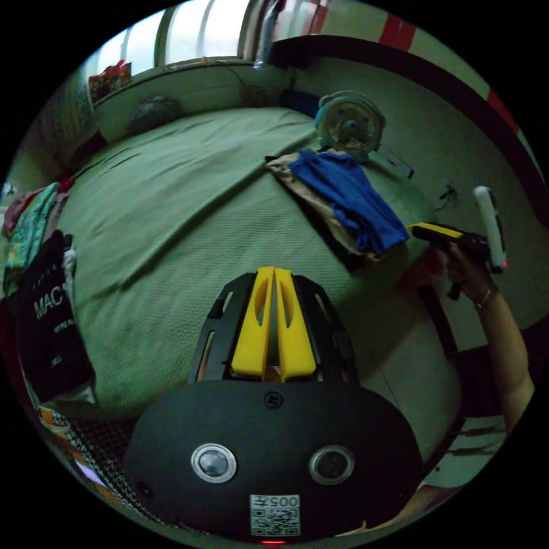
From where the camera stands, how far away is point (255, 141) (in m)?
0.611

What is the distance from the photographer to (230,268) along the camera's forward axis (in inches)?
14.30

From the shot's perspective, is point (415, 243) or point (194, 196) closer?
point (194, 196)

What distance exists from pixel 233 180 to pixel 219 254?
10.95 inches

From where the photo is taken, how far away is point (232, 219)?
41.3 centimetres

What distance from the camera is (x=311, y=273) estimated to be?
0.390m

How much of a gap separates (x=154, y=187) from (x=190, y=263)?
1.285ft

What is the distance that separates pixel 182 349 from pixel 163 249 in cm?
24.7

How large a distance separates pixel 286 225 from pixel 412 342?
148.5 cm

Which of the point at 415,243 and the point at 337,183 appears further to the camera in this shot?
the point at 415,243

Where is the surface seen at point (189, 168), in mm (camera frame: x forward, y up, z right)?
(477, 432, -346)

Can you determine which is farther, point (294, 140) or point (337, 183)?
point (294, 140)

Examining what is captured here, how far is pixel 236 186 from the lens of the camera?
1.465 feet

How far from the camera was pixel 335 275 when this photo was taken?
399 mm

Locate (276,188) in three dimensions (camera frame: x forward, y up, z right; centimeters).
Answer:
(48.1, 30.2, -0.4)

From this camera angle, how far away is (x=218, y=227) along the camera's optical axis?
15.65 inches

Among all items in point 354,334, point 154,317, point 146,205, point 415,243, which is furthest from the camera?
point 354,334

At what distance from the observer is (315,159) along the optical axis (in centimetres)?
42.8

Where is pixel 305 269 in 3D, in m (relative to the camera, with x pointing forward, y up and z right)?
(0.391, 0.024, 0.069)

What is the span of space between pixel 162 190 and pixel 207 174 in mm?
173

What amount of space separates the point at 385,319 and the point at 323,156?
1.219m

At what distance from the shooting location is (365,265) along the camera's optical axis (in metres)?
0.402

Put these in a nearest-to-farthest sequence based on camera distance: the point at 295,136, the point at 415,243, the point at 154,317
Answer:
the point at 154,317 → the point at 415,243 → the point at 295,136
